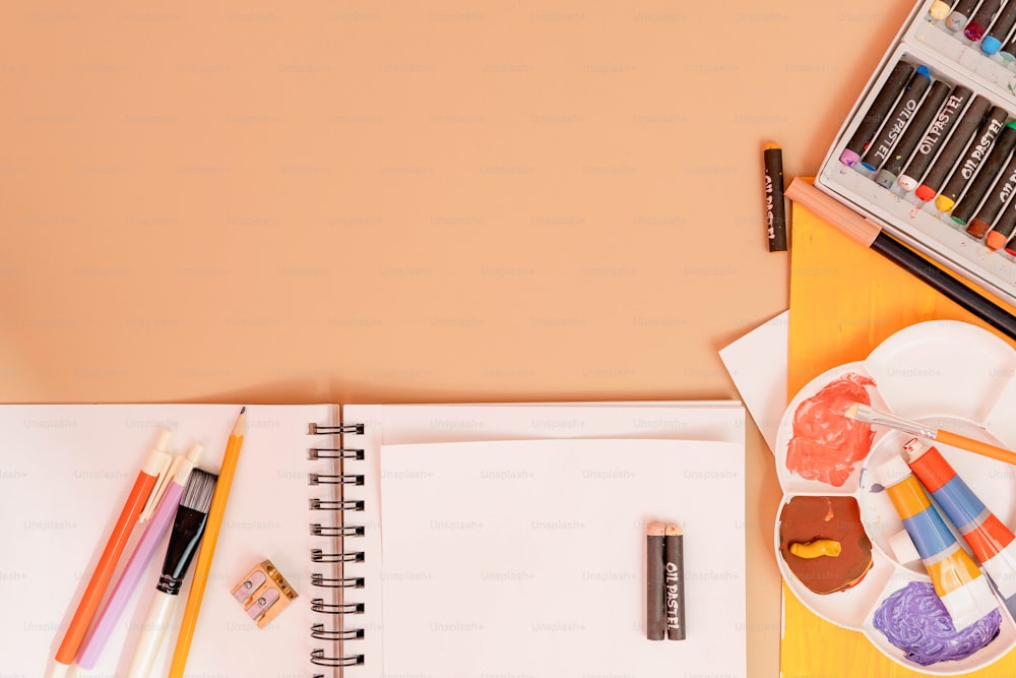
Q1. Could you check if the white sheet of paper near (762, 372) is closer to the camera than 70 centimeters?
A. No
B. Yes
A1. B. Yes

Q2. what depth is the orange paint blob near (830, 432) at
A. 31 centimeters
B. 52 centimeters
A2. B. 52 centimeters

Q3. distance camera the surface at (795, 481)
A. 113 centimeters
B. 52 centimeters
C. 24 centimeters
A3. B. 52 centimeters

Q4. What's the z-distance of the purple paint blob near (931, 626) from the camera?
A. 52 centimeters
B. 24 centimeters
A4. A. 52 centimeters

